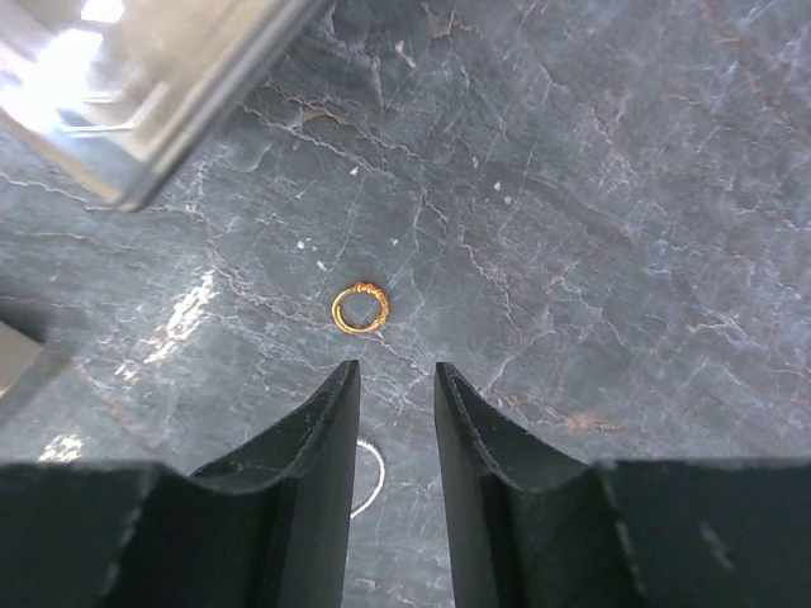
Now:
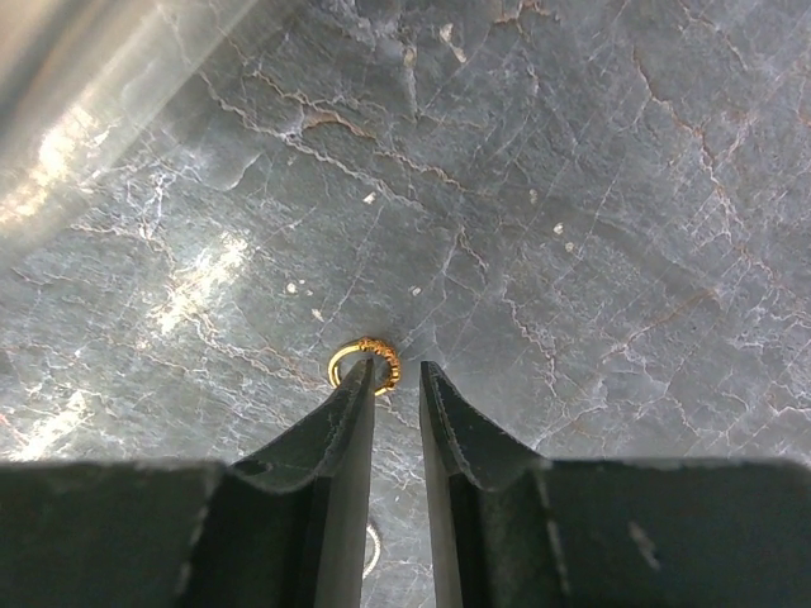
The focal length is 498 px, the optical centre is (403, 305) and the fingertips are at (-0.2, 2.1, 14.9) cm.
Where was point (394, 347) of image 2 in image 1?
[382, 288]
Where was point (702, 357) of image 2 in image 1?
[624, 285]
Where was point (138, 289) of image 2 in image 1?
[185, 253]
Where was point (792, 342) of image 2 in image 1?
[693, 268]
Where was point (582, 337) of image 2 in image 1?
[527, 273]
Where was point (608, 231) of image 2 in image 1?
[535, 185]
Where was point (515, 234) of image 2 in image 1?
[465, 193]
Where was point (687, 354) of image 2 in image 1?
[612, 282]
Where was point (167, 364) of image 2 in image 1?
[207, 313]
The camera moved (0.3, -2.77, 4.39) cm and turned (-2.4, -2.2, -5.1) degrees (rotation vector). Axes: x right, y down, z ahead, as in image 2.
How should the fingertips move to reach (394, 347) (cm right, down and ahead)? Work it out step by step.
Same point in image 1: (382, 288)
Lens distortion: small
With the camera's turn undone = (382, 288) rotated by (2.4, 2.2, 5.1) degrees = (404, 266)
Parallax in y = 266 - 347 = -81 px
Pixels from centre = 266 - 305 = -39 px
Depth = (focal length * move down - pixels from centre * move ahead) / parallax = (498 * (-2.77) - (-39) * 4.39) / (-81) = (-1379.46 - (-171.21)) / (-81) = -1208.25 / (-81) = 14.9 cm
Right of the camera = (x - centre x) * depth / focal length = (394 - 403) * 14.9 / 498 = -0.3 cm
Down from the camera = (y - centre y) * depth / focal length = (347 - 305) * 14.9 / 498 = 1.3 cm
Offset = (right, down, depth) - fingertips = (-0.3, 1.3, 14.9) - (-0.2, 2.1, 14.9) = (-0.1, -0.8, 0.0) cm
Is that point where the fingertips would close? maybe
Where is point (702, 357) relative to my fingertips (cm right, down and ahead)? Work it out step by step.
Same point in image 1: (624, 285)
Lens distortion: small
With the camera's turn undone = (624, 285) rotated by (2.4, 2.2, 5.1) degrees = (650, 285)
Parallax in y = 285 - 357 = -72 px
Pixels from centre = 285 - 305 = -20 px
Depth = (focal length * move down - pixels from centre * move ahead) / parallax = (498 * (-2.77) - (-20) * 4.39) / (-72) = (-1379.46 - (-87.8)) / (-72) = -1291.66 / (-72) = 17.9 cm
Right of the camera: about 10.9 cm
Down from the camera: about 1.9 cm
Offset = (right, down, depth) - fingertips = (10.9, 1.9, 17.9) - (-0.2, 2.1, 14.9) = (11.1, -0.2, 3.0) cm
Is that point where the fingertips would close? no
